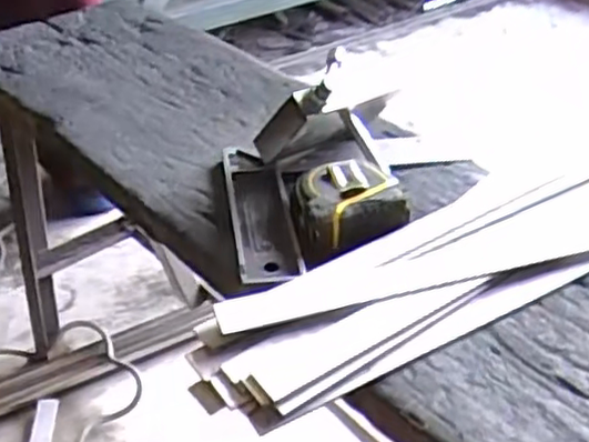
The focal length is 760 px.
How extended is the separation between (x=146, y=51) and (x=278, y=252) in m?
0.407

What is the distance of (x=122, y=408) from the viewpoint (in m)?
0.940

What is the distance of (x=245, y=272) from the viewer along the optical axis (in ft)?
1.720

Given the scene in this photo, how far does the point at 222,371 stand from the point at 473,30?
146.9cm

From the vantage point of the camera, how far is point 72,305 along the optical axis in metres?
1.101

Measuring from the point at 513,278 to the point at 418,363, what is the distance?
0.337 feet

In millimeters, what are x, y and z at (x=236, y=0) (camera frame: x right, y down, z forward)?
(-119, -455, 1562)

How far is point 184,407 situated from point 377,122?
43.3 centimetres

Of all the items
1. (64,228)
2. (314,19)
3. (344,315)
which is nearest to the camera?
(344,315)

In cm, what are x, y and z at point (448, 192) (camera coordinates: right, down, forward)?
(12.4, -2.3, 61.6)

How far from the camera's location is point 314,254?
1.784ft

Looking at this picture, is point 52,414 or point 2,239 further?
point 2,239

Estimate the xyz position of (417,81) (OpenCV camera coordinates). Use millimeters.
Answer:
(262, -296, 1627)

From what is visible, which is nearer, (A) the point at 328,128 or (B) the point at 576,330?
(B) the point at 576,330

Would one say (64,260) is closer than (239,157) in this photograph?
No

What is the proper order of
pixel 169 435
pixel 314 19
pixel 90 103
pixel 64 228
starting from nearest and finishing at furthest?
pixel 90 103 → pixel 169 435 → pixel 64 228 → pixel 314 19

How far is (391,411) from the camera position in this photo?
0.458 m

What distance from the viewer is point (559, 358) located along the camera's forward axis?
0.477 meters

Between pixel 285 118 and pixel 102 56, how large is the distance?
0.354 m

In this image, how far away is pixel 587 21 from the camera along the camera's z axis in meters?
1.756

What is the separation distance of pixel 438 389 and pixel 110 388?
599 mm

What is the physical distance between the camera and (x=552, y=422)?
439 millimetres

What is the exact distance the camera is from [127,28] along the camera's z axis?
905 millimetres
